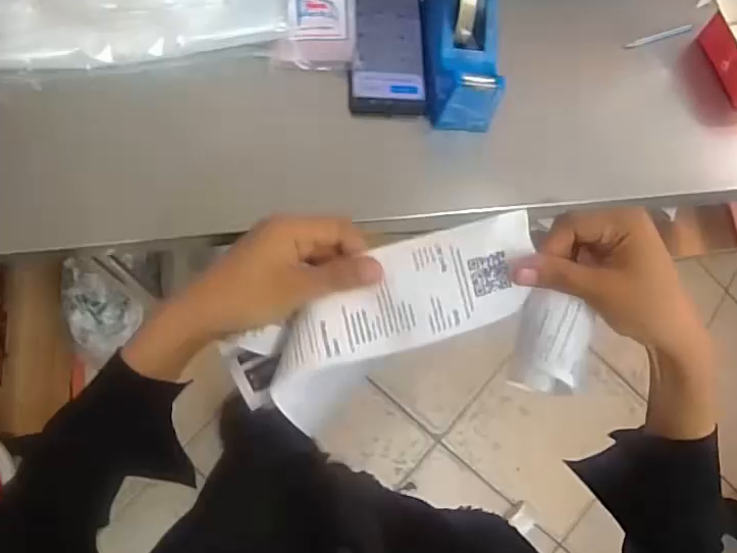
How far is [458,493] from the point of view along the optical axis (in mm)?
1305

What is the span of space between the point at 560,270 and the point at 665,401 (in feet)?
0.36

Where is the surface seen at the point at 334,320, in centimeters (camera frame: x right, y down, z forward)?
(-1.8, 2.3, 33.4)

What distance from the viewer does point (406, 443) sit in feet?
4.34

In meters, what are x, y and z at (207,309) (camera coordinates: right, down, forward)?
(-0.083, 0.018, 0.316)

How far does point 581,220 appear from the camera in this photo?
31.9cm

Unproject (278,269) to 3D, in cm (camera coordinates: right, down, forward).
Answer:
(-4.6, -0.3, 32.1)

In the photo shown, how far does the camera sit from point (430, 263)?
1.079ft

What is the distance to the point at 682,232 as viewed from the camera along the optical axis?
270.9 centimetres

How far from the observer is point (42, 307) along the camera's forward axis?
39.78 inches

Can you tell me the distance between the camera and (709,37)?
25.23 inches

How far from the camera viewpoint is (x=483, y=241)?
325 mm

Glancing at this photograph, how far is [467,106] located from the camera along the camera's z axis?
21.71 inches
